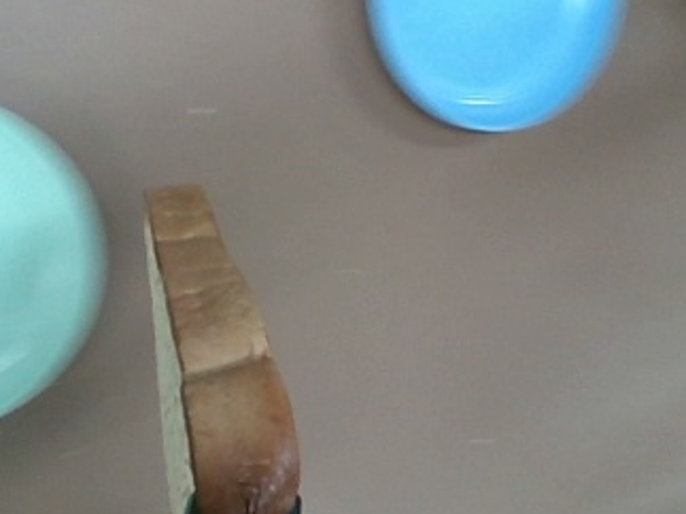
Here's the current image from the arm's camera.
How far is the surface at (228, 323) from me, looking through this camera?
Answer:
6.6 in
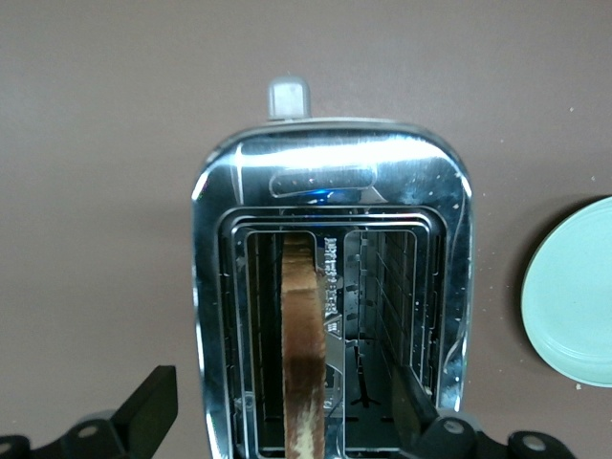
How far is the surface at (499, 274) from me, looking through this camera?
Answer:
15.0 in
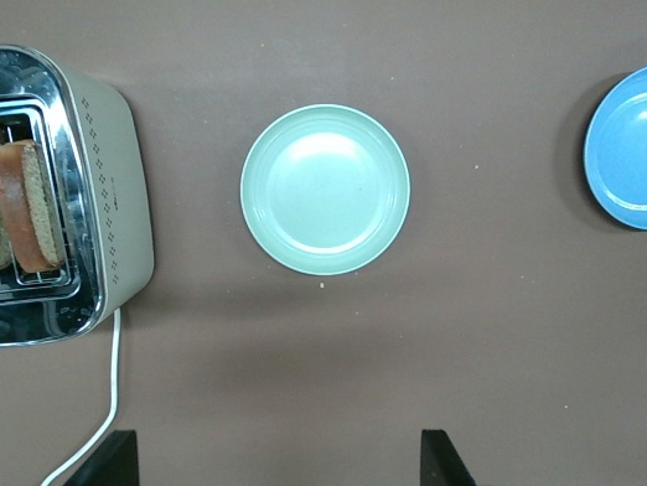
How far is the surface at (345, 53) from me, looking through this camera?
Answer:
22.4 in
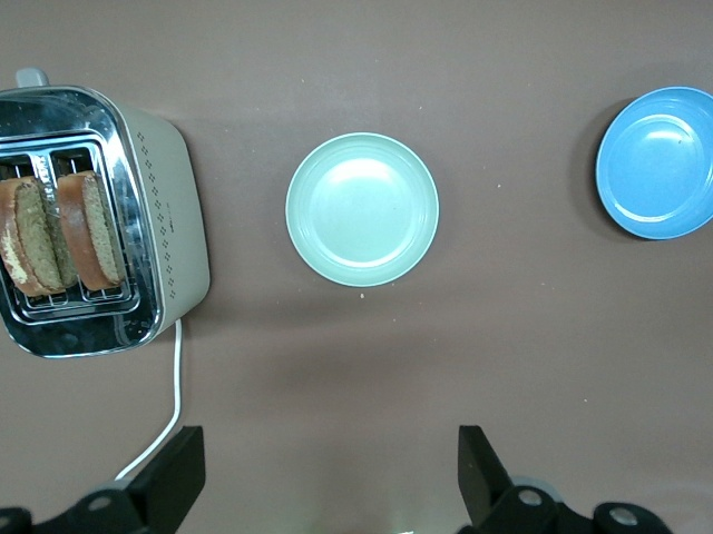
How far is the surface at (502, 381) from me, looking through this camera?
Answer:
25.1 in
